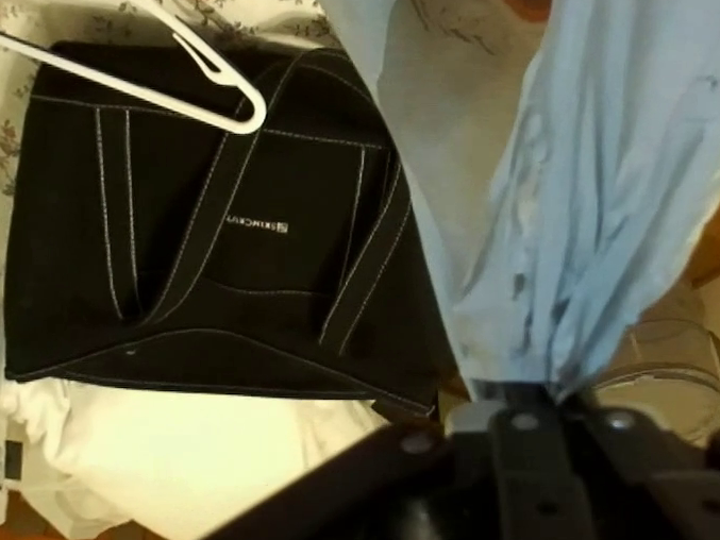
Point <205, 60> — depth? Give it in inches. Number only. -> 26.3
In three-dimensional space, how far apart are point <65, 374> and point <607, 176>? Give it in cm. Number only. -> 75.8
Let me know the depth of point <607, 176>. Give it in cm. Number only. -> 13.5
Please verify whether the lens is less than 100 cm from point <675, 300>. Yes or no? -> no
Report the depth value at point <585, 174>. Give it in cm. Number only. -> 13.6
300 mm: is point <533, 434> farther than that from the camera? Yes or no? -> no
